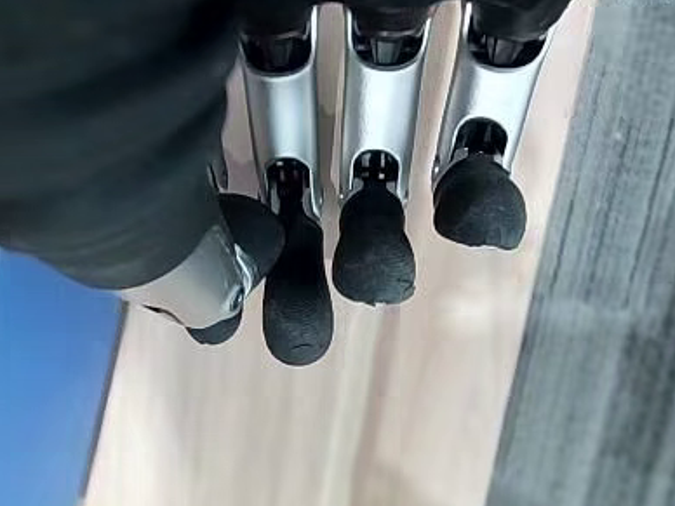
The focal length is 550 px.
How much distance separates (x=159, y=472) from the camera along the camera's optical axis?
6.34 inches

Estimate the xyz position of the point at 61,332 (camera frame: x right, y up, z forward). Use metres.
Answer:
(-0.078, -0.022, 0.145)

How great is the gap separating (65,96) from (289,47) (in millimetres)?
80

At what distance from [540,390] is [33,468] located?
0.51 metres

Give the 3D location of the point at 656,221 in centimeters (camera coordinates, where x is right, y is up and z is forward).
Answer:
(27.8, 2.6, 53.0)

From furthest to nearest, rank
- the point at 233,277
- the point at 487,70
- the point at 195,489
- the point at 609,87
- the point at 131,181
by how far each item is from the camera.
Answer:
the point at 609,87, the point at 195,489, the point at 487,70, the point at 233,277, the point at 131,181

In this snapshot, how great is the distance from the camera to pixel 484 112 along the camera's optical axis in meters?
0.13

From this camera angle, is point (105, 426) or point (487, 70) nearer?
point (487, 70)

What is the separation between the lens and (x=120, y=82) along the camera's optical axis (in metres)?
0.05

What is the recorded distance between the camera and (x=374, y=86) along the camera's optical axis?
12.7 cm

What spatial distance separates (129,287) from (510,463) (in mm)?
571

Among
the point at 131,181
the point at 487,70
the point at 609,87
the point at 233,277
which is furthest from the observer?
the point at 609,87

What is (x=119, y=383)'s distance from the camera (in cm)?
16.6

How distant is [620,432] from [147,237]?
0.57 metres

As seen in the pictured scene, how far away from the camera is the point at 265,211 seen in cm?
11.2

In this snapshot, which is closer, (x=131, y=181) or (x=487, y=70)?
(x=131, y=181)

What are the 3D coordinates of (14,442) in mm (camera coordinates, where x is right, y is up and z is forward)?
(-91, -54, 142)

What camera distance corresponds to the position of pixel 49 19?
0.04 meters

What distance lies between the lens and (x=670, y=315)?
526 mm

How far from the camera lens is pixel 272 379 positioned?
149mm

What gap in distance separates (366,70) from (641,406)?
1.705ft

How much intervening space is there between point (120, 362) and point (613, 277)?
1.616ft

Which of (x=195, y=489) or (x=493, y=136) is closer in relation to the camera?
(x=493, y=136)
